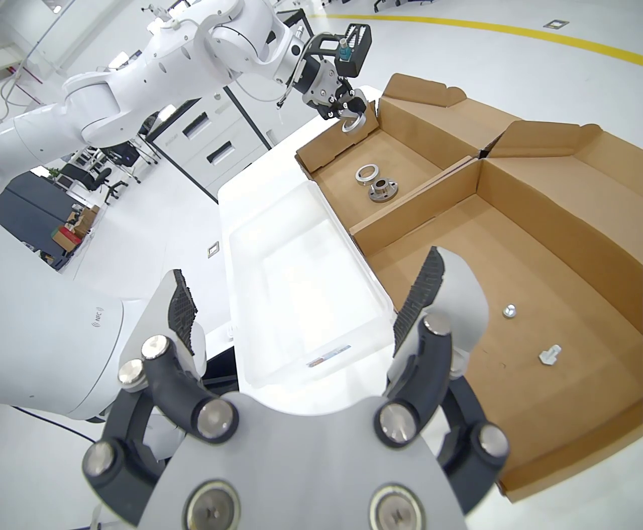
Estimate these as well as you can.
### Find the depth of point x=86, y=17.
355 cm

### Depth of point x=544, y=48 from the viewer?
135 cm

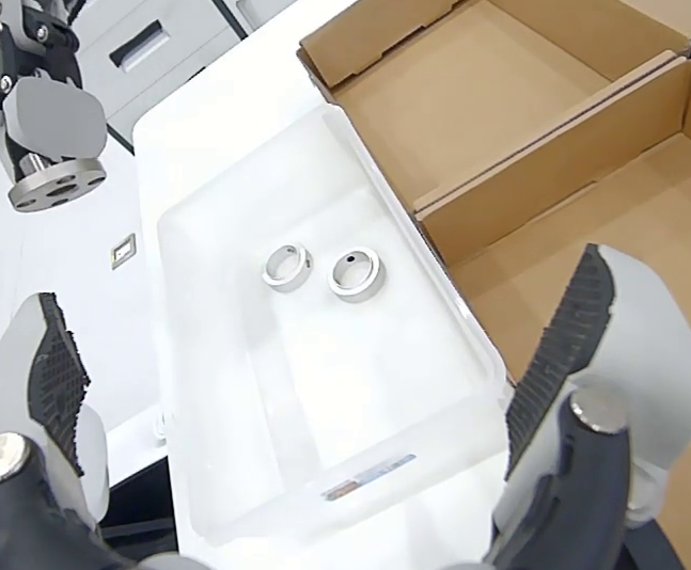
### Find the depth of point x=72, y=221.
225 cm

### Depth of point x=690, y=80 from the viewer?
35 cm

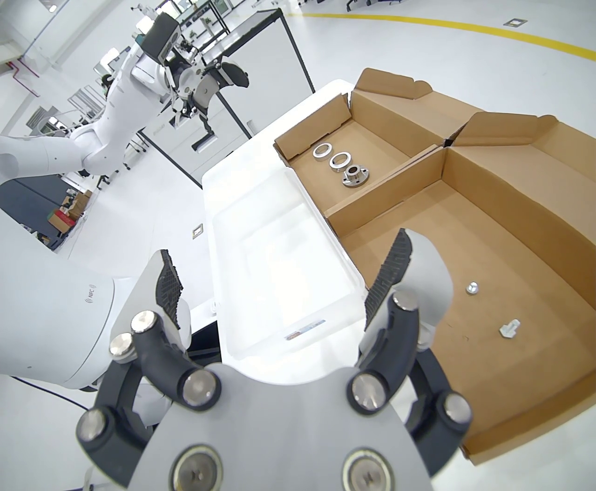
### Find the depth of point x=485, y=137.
33 cm

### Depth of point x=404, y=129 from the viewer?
41 cm

